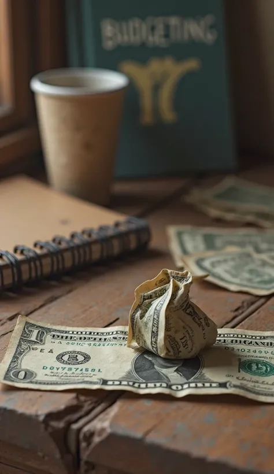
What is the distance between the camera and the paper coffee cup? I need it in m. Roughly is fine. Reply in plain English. About 0.85 m from the camera.
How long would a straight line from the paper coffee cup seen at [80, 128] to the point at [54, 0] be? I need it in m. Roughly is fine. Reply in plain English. My estimate is 0.15 m.
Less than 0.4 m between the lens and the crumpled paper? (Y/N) N
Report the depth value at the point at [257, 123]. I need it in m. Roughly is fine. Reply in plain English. Somewhere near 1.01 m.
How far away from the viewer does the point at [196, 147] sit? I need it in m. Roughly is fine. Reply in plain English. The camera is 0.96 m from the point at [196, 147].
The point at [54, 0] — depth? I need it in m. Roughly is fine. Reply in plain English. Maybe 0.94 m.
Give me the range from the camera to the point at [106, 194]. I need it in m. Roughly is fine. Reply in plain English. 0.89 m from the camera.
